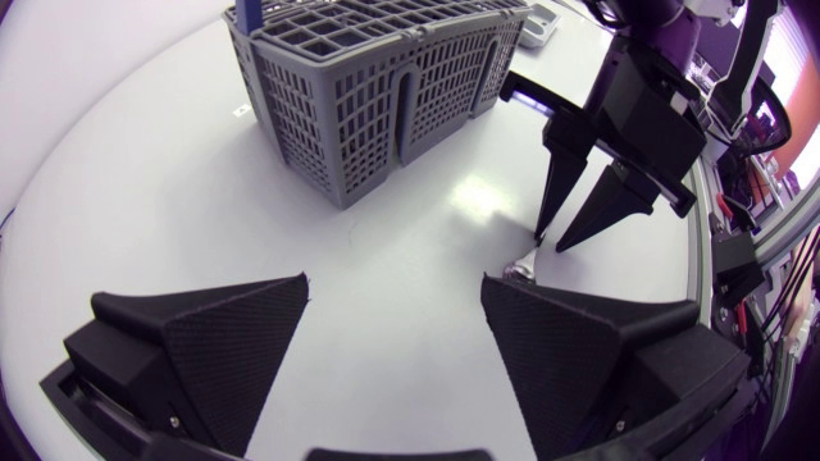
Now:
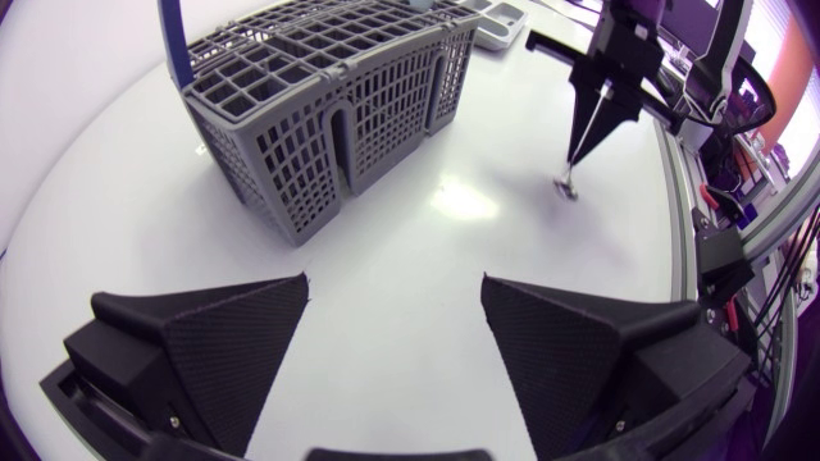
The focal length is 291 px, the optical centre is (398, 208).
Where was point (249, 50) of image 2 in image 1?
[319, 7]
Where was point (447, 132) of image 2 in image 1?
[488, 118]
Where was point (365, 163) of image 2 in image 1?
[417, 133]
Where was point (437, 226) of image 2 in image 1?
[480, 201]
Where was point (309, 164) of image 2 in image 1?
[372, 122]
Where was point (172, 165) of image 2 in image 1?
[206, 126]
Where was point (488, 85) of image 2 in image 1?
hidden
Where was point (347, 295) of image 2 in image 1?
[392, 260]
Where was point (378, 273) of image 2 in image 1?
[424, 241]
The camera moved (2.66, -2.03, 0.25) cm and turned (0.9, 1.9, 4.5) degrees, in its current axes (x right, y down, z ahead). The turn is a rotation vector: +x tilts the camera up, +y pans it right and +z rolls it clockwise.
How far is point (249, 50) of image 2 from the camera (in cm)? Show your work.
In image 1: (319, 7)
Lens distortion: too large to triangulate
Depth ≈ 13.9 cm
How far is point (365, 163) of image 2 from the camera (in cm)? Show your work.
In image 1: (417, 133)
Lens distortion: small
Without the rotation = (417, 133) rotated by (-0.9, -1.9, -4.5) degrees = (402, 137)
Shift in x = 402 − 365 = 37 px
Pixels from centre = 402 − 398 = 4 px
Depth = (focal length × move right − pixels from centre × move ahead) ÷ shift = (291 × 2.66 − 4 × 0.25) ÷ 37 = (774.06 − 1) ÷ 37 = 773.06 ÷ 37 = 20.9 cm
